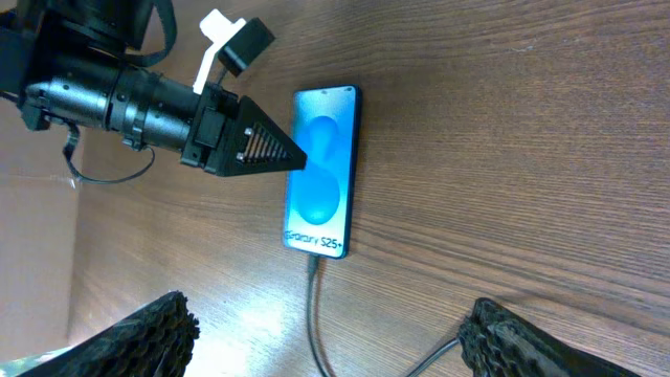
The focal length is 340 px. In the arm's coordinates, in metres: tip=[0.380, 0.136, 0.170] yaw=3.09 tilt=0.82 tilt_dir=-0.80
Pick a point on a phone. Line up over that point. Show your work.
Phone: pixel (319, 189)
Where the gripper would land: (491, 257)
Gap right in the image ≈ -0.148 m
Gap up in the image ≈ 0.053 m
Image right, in the arm's axes = (cos(yaw), sin(yaw)) = (cos(3.09), sin(3.09)) = (-0.999, 0.052)
Image up, in the arm's axes = (-sin(yaw), cos(yaw)) = (-0.052, -0.999)
Move = gap right × image right + gap up × image up = -0.148 × (-0.999, 0.052) + 0.053 × (-0.052, -0.999) = (0.145, -0.061) m
Target = tip + move = (0.380, 0.136) + (0.145, -0.061) = (0.525, 0.075) m
Length of the move = √(0.145² + (-0.061)²) = 0.157 m
Lined up already (within 0.02 m)? 0.157 ≥ 0.02, so no
